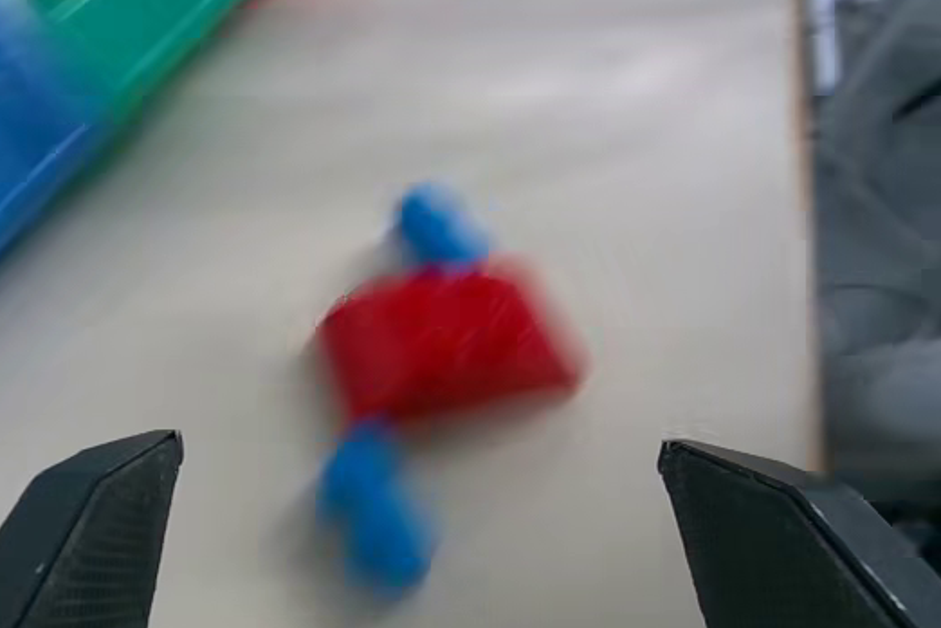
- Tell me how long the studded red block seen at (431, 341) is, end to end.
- 5.3 cm
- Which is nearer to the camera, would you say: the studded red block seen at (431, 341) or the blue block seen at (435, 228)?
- the studded red block
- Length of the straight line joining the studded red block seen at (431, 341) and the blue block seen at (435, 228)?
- 4.5 cm
